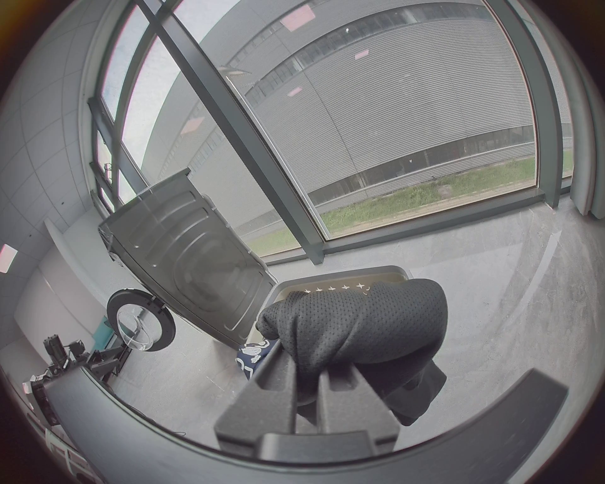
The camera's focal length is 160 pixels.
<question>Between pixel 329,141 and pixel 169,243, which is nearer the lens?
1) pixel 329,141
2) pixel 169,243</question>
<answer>2</answer>
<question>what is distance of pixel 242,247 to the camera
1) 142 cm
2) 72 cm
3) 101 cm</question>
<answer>2</answer>
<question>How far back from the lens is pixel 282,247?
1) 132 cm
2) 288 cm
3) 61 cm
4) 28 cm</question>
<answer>1</answer>
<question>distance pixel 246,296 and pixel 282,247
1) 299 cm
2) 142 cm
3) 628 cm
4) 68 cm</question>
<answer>4</answer>
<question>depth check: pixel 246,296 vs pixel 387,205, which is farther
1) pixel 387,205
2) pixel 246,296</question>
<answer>1</answer>
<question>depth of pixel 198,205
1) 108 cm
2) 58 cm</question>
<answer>2</answer>
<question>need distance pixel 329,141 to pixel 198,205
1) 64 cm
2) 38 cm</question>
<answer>1</answer>
